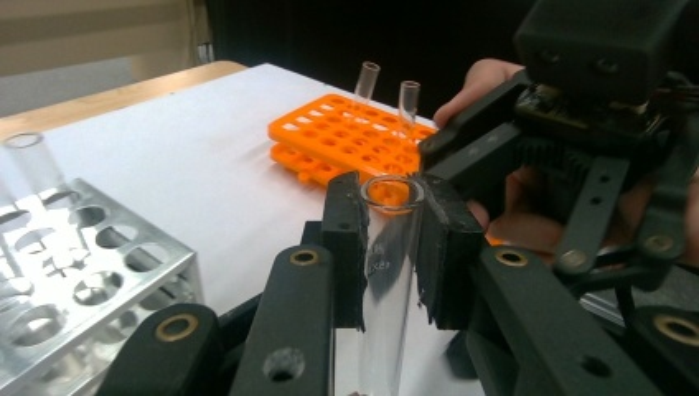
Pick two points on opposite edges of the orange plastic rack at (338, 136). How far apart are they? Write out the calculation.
Actual span ≈ 16.6 cm
Opposite edges: (273, 147), (427, 127)
Span in the image = √((427 - 273)² + (147 - 127)²) = 155 px
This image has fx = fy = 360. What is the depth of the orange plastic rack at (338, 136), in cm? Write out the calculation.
Distance = focal length × actual span / span in the image = 360 × 16.6 / 155 = 38.6 cm
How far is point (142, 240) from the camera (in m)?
0.18
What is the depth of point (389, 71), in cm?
116.4
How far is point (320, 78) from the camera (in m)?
1.35
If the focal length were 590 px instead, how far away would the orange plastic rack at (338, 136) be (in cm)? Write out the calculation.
Distance = focal length × actual span / span in the image = 590 × 16.6 / 155 = 63.2 cm
